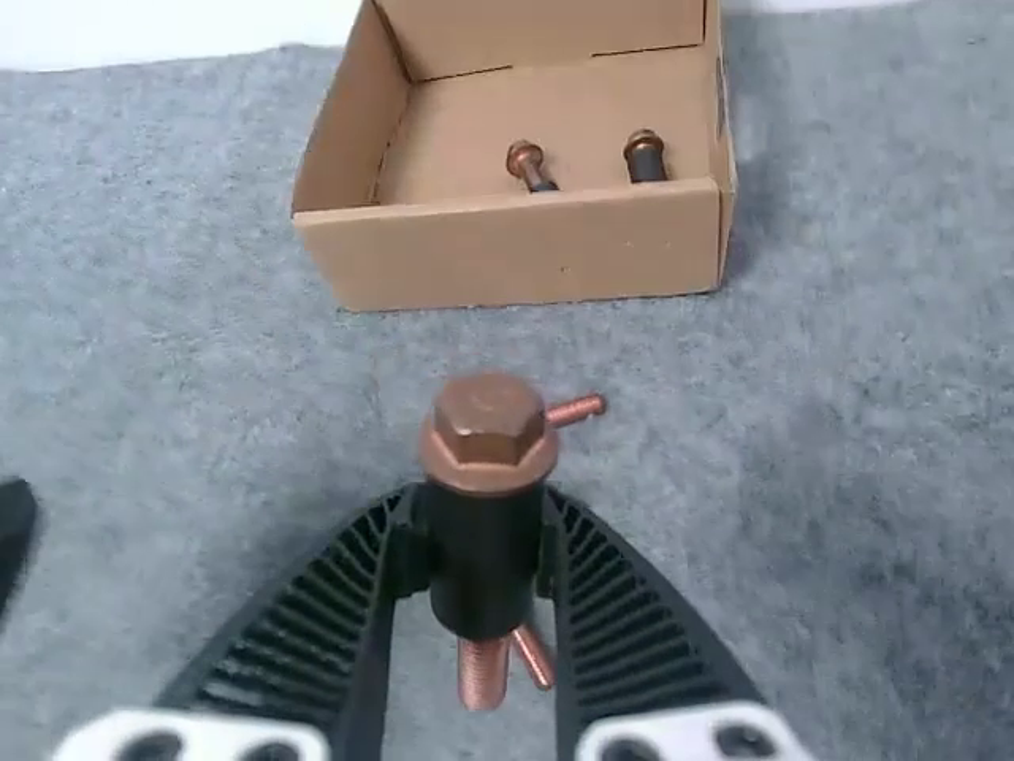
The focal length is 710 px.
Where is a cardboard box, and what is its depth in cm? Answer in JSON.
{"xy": [414, 217], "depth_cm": 30.3}
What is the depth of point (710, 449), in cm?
29.3
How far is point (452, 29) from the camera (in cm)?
42.7
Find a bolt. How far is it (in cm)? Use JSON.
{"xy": [642, 151], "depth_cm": 36.2}
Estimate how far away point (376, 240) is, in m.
0.319
